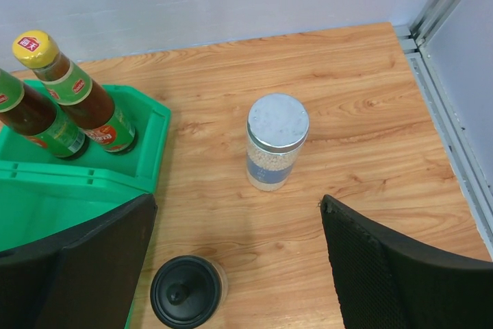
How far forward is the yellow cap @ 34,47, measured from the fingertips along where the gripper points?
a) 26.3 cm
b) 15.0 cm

b

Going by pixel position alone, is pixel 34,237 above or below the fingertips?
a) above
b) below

b

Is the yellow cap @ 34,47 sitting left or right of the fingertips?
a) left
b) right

a

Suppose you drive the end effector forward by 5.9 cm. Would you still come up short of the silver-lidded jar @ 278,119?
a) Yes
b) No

a

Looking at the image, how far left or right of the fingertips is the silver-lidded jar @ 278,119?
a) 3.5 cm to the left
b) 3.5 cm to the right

b

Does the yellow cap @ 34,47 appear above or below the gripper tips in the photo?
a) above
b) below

a

